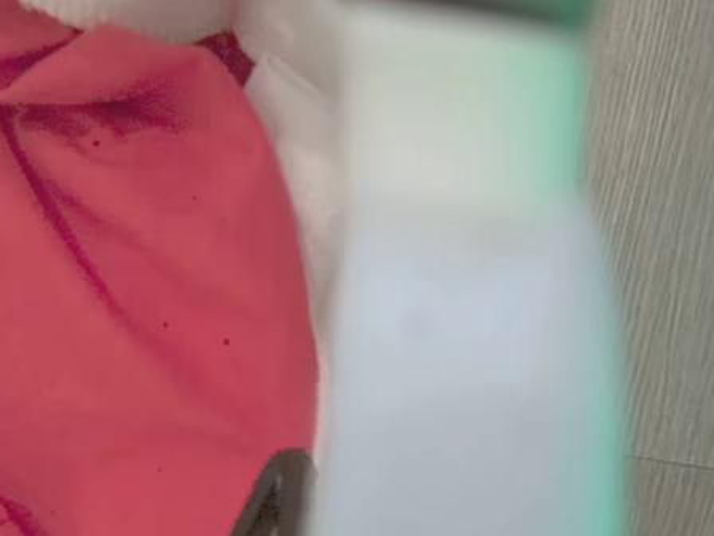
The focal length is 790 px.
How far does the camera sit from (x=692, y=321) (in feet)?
0.970

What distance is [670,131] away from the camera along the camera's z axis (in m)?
0.290

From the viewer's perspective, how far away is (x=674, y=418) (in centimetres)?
30.1

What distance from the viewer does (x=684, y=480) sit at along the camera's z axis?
302mm

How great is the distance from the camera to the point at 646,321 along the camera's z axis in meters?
0.299

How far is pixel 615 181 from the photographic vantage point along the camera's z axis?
0.969ft
